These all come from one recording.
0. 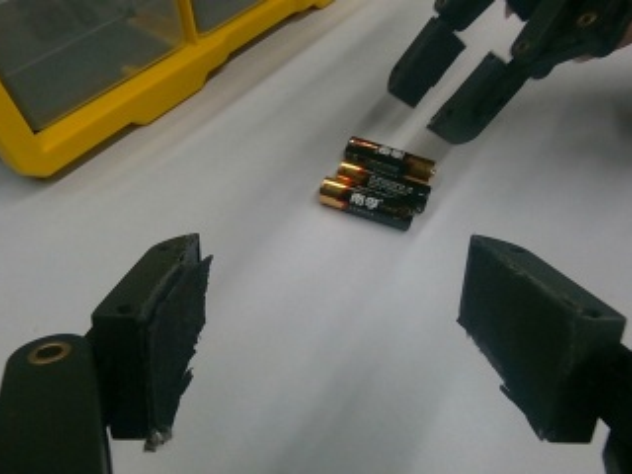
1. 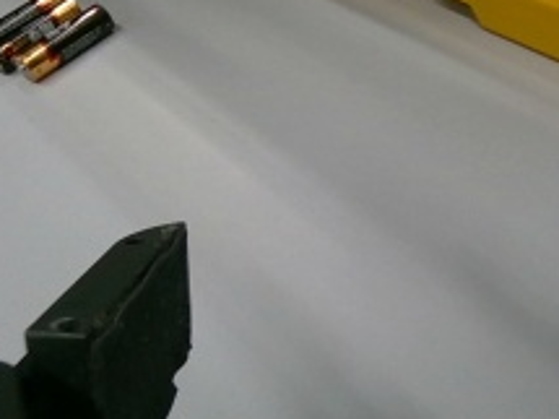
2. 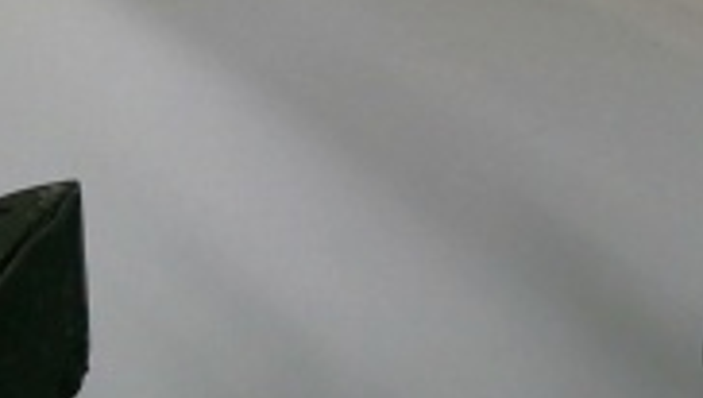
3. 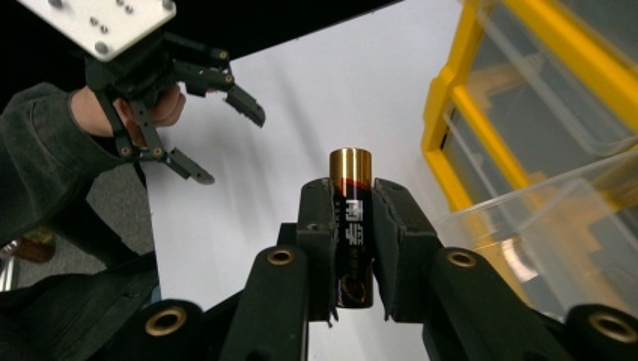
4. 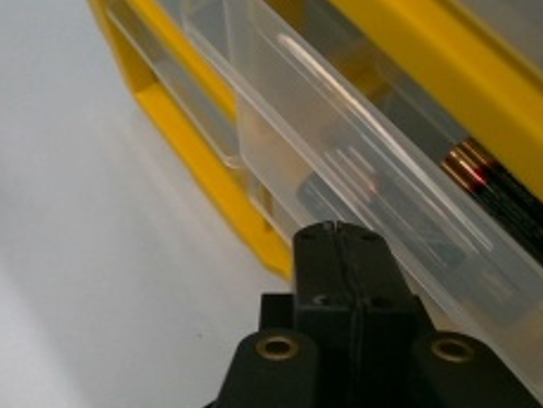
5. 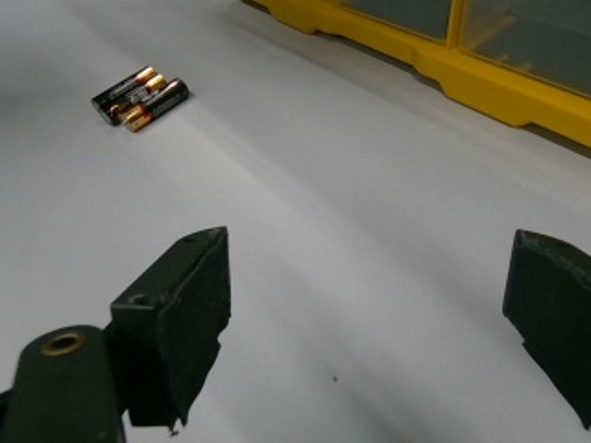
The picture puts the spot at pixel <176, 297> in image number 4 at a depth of 11 inches.
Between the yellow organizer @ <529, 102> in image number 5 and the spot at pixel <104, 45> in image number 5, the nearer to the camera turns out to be the yellow organizer @ <529, 102> in image number 5.
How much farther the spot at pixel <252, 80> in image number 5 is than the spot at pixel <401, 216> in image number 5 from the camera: 4 inches.
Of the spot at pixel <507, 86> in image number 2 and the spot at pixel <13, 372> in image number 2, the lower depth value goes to the spot at pixel <13, 372> in image number 2.
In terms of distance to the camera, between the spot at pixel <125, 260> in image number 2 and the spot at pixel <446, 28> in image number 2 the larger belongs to the spot at pixel <446, 28> in image number 2.
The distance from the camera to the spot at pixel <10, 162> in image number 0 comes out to 8 inches.
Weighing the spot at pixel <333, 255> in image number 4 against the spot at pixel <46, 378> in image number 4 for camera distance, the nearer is the spot at pixel <333, 255> in image number 4.
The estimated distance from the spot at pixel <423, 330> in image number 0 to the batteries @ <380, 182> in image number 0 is 3 inches.
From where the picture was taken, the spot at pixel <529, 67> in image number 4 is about 3 inches away.
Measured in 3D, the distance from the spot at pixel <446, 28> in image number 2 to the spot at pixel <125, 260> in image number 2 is 4 inches.
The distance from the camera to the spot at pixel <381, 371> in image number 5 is 6 inches.
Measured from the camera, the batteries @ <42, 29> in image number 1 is 11 inches away.
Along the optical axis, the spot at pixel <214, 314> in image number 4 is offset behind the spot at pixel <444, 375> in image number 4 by 9 inches.
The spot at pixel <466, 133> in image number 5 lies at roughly 9 inches from the camera.
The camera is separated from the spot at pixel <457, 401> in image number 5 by 5 inches.
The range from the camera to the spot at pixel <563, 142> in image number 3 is 7 inches.
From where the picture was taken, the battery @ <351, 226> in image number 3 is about 4 inches away.
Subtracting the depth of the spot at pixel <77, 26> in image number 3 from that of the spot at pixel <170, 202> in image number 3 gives 7 inches.
